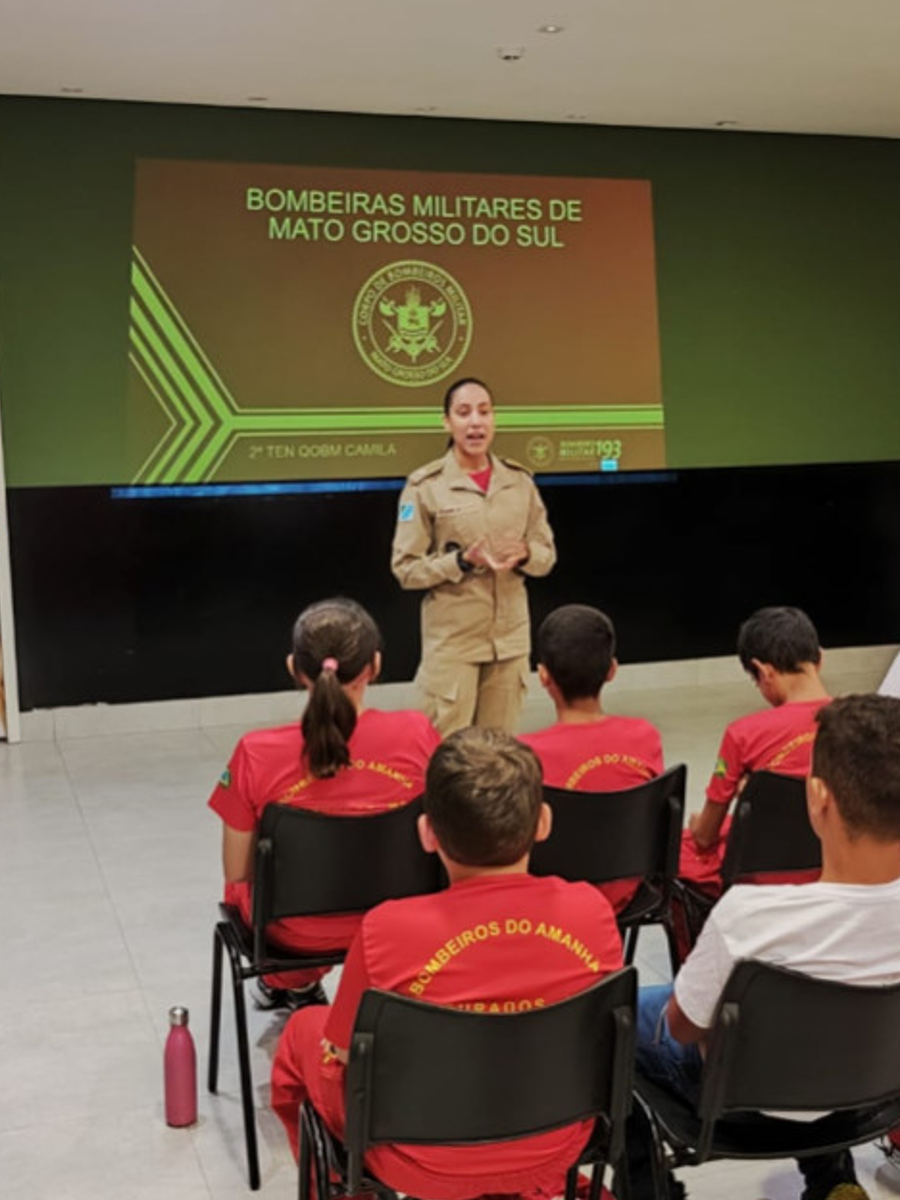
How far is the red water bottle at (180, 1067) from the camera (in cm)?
296.3
